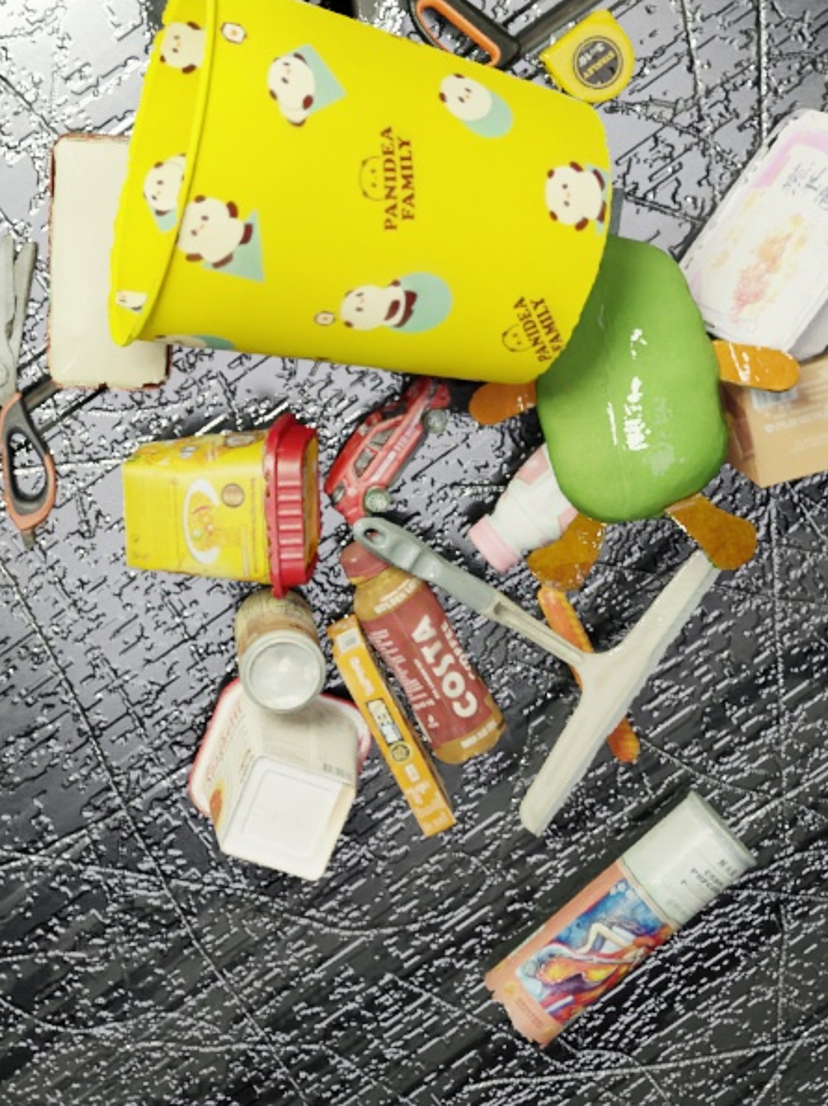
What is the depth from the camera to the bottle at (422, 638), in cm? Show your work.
Edge pixels: (354, 540), (477, 755)
True span parallel to the image plane ≈ 17.9 cm
Span in the image = √((477 − 354)² + (755 − 540)²) = 248 px
Focal length ≈ 1710 px
Depth = focal length × true span / span in the image = 1710 × 17.9 / 248 = 123.4 cm
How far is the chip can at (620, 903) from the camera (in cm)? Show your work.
Edge pixels: (509, 1016), (726, 825)
True span parallel to the image plane ≈ 21.8 cm
Span in the image = √((726 − 509)² + (1016 − 825)²) = 289 px
Depth = focal length × true span / span in the image = 1710 × 21.8 / 289 = 129.0 cm
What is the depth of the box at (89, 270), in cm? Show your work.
Edge pixels: (106, 134), (106, 389)
True span parallel to the image plane ≈ 17.0 cm
Span in the image = 389 − 134 = 255 px
Depth = focal length × true span / span in the image = 1710 × 17.0 / 255 = 114.0 cm
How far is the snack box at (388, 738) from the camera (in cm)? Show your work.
Edge pixels: (335, 621), (445, 831)
True span parallel to the image plane ≈ 17.1 cm
Span in the image = √((445 − 335)² + (831 − 621)²) = 237 px
Depth = focal length × true span / span in the image = 1710 × 17.1 / 237 = 123.4 cm
